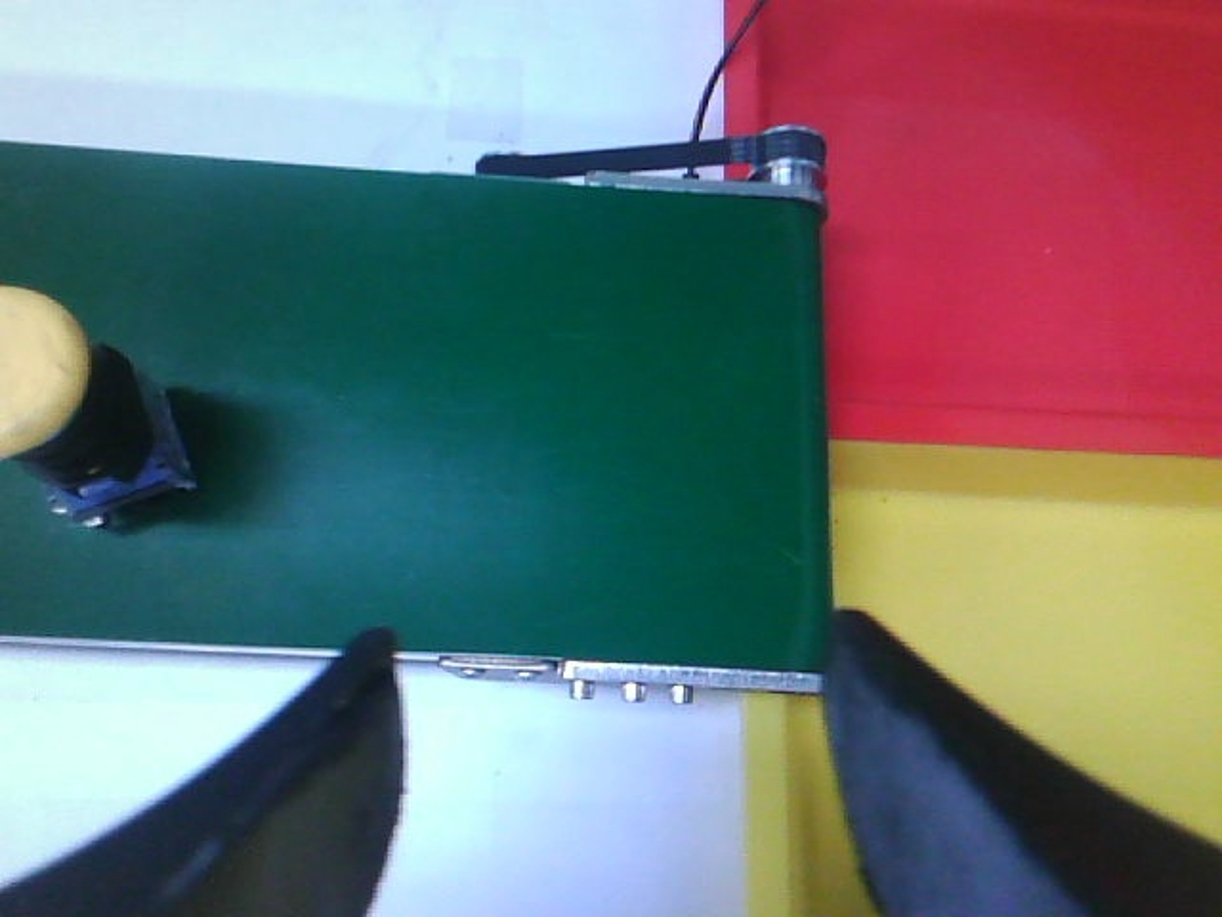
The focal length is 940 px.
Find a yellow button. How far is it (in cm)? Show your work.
Position in the image: (44, 344)
Edges: (44, 297), (44, 442)
Size in the image = 442 − 297 = 145 px
Physical size ≈ 3.1 cm
Depth = focal length × physical size ÷ size in the image = 940 × 3.1 ÷ 145 = 20.1 cm
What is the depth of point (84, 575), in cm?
25.6
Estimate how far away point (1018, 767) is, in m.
0.078
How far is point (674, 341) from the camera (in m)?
0.287
